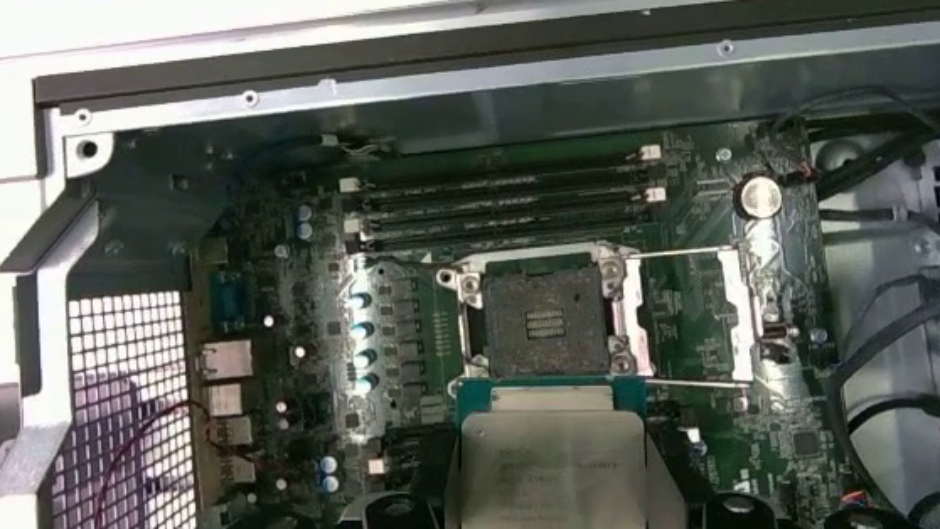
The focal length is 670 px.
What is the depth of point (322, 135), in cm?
29.4
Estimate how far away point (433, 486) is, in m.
0.128
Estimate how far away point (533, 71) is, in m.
0.192
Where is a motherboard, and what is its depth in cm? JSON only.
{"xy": [378, 277], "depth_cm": 33.6}
